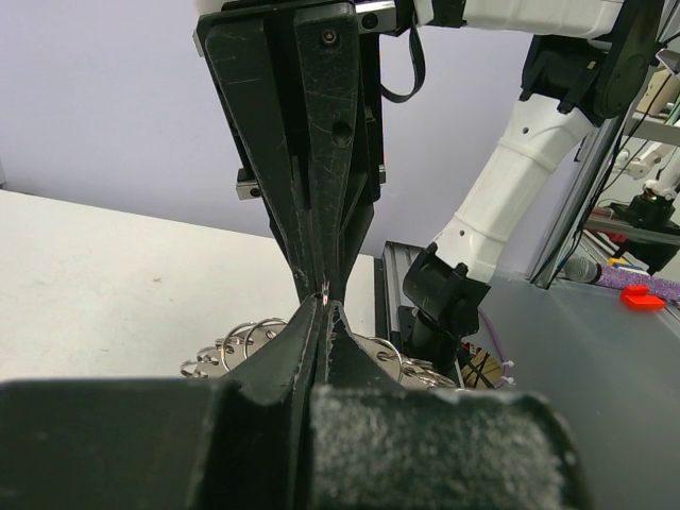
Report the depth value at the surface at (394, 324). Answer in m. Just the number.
0.601
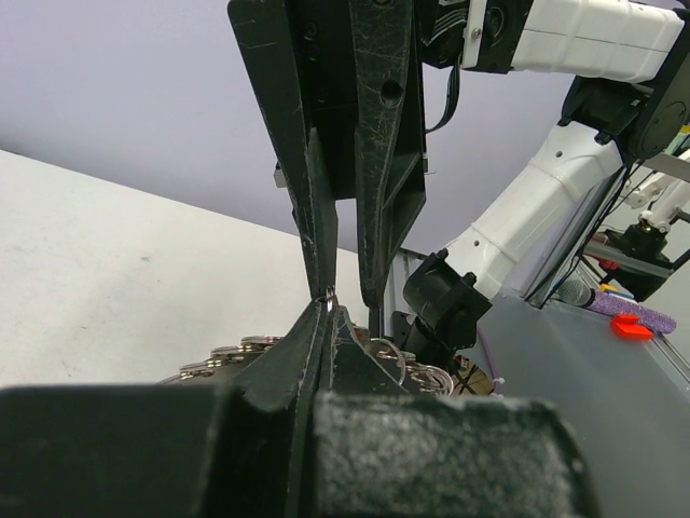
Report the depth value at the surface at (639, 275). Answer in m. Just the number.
1.371
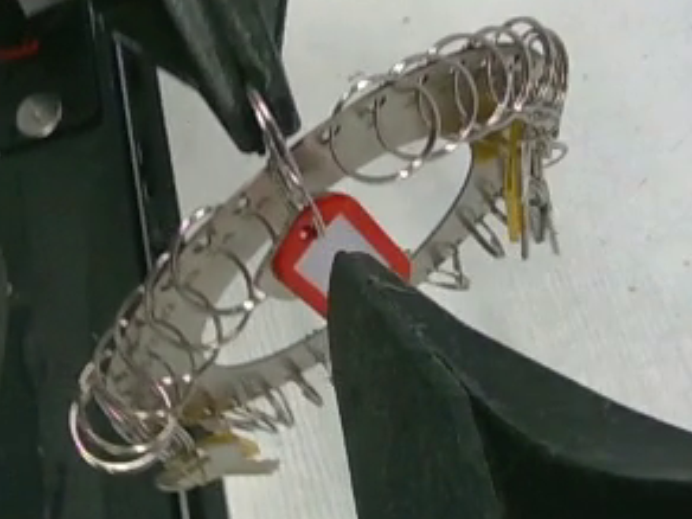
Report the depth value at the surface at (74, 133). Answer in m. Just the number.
0.517
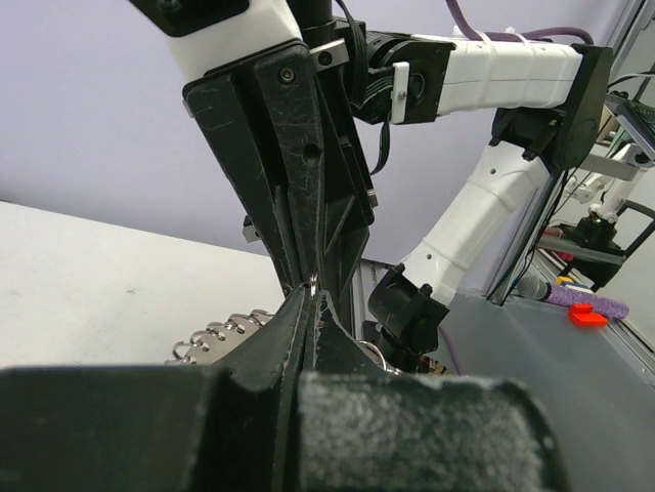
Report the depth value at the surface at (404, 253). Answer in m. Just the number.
0.813
